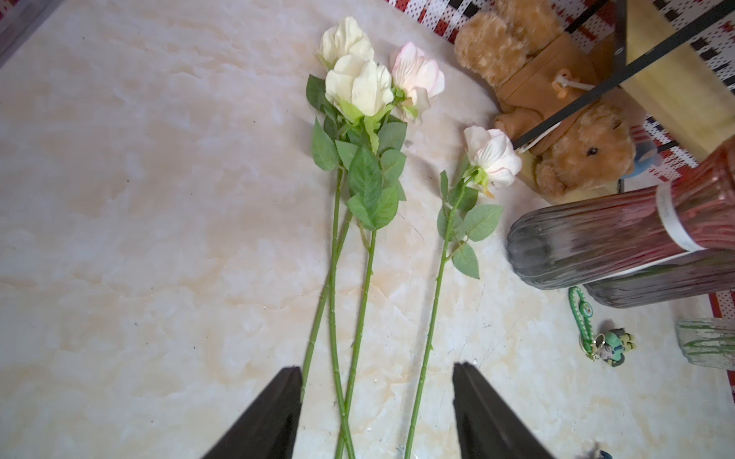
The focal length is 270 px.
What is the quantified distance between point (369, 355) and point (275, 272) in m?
0.122

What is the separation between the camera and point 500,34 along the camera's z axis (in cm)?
34.4

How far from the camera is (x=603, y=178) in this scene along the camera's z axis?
0.366 m

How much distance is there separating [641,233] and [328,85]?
338mm

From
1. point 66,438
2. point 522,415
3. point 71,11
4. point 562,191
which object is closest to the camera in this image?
point 66,438

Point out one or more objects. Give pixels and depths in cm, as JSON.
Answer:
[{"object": "brown teddy bear", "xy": [585, 155], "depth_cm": 36.2}]

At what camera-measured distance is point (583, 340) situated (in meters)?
0.382

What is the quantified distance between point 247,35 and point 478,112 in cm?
34.4

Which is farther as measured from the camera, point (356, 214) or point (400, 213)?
point (400, 213)

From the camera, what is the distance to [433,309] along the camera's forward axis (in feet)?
0.977

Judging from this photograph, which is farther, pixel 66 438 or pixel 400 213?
pixel 400 213

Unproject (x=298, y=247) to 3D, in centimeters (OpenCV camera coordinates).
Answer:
(-6.9, 1.7, 27.5)

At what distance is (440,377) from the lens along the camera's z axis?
29.2 centimetres

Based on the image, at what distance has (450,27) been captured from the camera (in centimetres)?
47.4

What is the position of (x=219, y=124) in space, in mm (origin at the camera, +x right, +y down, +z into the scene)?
(-151, -101, 278)

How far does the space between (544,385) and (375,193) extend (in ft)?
1.044

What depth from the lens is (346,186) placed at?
0.311 meters

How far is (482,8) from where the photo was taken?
0.439 m
